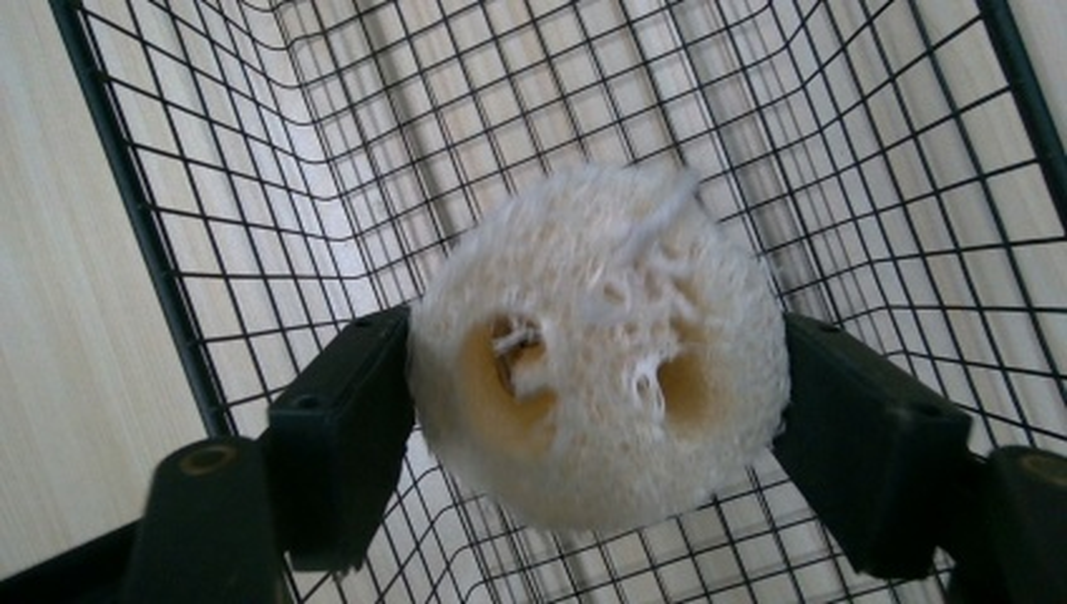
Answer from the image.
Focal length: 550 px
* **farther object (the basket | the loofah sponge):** basket
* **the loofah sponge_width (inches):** 2.2
